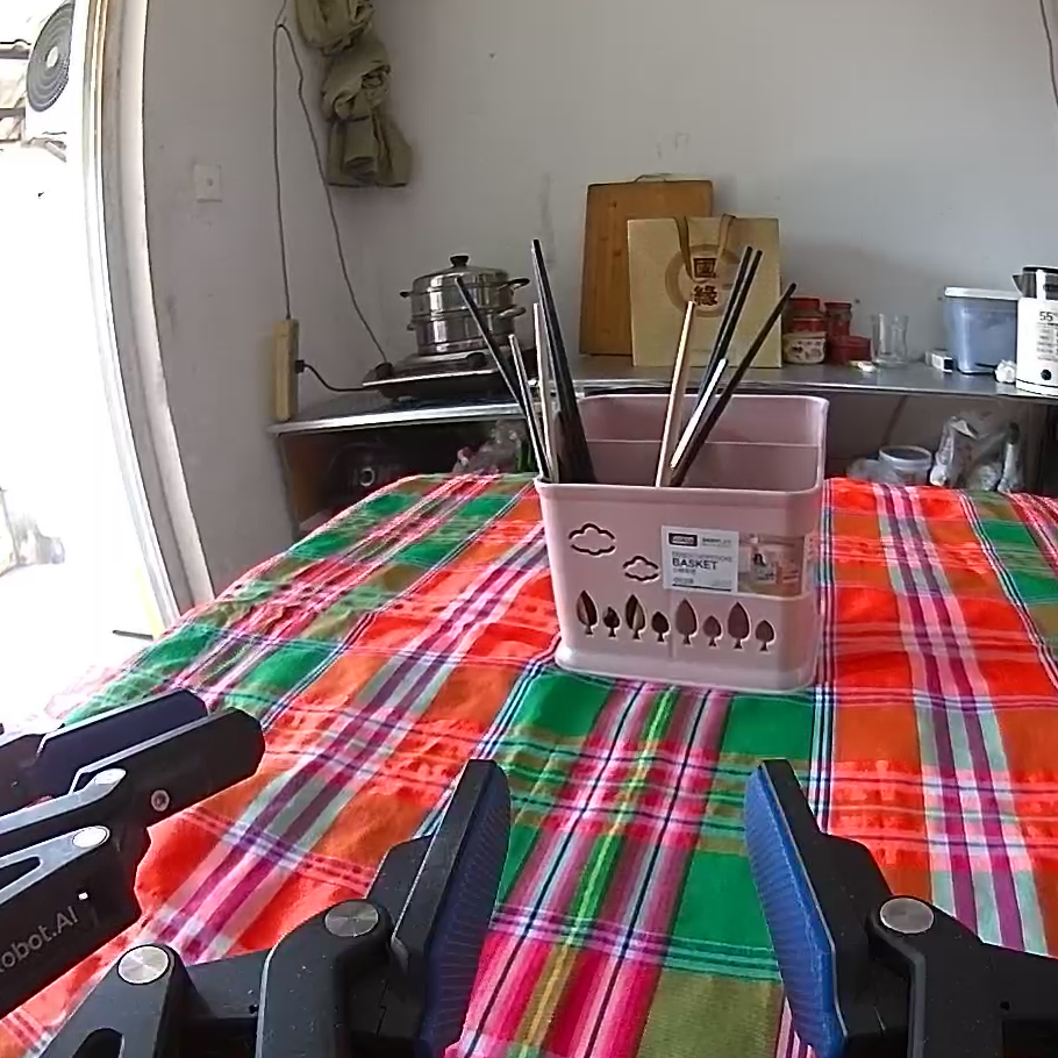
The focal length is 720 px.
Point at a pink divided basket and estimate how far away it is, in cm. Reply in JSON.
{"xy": [694, 584], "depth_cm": 36.6}
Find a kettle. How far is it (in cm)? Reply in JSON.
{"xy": [1056, 358], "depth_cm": 107.9}
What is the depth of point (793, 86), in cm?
134.6
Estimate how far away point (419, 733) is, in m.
0.361
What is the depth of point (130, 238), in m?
1.054
